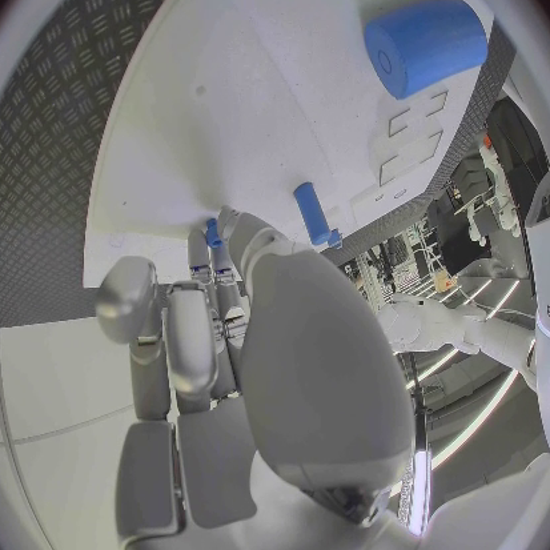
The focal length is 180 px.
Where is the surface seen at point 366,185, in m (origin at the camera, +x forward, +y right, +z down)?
(0.185, 0.107, -0.084)

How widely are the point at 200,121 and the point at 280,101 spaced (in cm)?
4.0

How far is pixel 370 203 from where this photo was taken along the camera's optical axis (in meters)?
0.234

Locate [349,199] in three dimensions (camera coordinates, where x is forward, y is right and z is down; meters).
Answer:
(0.205, 0.092, -0.075)

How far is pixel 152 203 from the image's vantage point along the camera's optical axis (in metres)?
0.092

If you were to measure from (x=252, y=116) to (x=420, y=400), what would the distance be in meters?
0.933

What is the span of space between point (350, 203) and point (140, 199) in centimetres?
22.4

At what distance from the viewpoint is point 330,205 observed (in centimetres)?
20.5

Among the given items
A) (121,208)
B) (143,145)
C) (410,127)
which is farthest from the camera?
(410,127)

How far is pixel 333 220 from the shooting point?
0.247m

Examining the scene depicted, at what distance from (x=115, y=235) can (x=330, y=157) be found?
0.588 ft

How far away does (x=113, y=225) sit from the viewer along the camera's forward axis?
9.0 cm

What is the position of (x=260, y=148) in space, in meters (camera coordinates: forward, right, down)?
(0.097, -0.008, -0.060)

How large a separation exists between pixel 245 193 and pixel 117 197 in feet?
0.282

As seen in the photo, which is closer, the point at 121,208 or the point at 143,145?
the point at 143,145

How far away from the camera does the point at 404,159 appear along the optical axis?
0.439ft

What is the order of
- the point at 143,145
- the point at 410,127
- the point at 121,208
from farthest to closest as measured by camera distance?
the point at 410,127 > the point at 121,208 > the point at 143,145

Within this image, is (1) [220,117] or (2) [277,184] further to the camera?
(2) [277,184]

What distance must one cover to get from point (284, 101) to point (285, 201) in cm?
8.4

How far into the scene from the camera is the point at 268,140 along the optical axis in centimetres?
9.5

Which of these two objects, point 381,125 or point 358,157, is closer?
point 381,125

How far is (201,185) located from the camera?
0.335ft

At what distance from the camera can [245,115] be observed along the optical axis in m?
0.076
